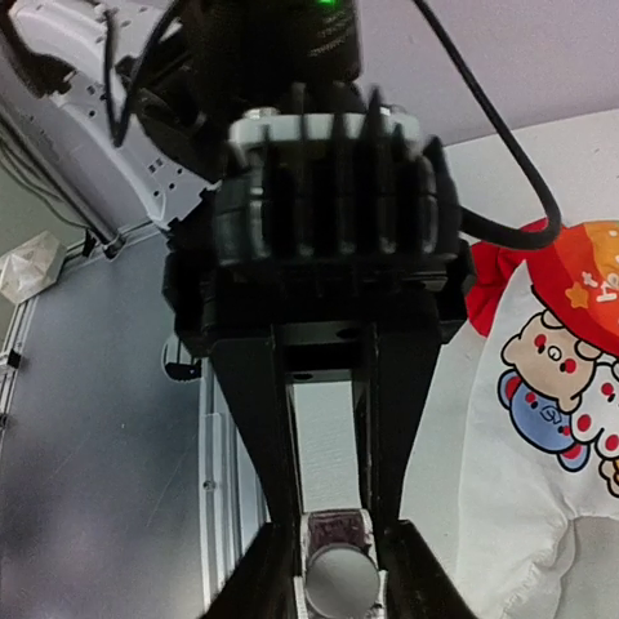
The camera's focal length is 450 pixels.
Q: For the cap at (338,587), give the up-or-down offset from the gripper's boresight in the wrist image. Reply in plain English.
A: Estimate: 0.6 cm down.
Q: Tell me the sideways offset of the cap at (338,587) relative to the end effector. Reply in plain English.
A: 0.2 cm to the left or so.
